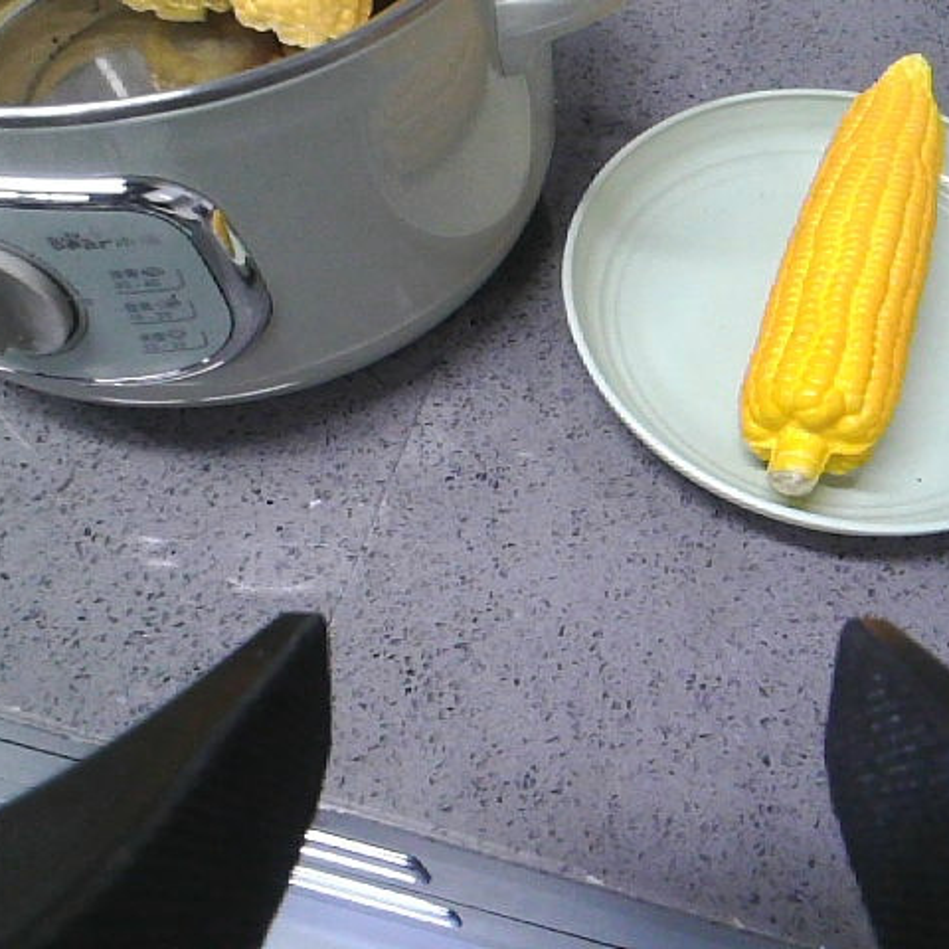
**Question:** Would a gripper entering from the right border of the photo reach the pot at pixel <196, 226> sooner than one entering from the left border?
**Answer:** No.

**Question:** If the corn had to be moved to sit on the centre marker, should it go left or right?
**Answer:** Left.

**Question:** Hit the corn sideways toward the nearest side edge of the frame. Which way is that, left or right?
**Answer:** Right.

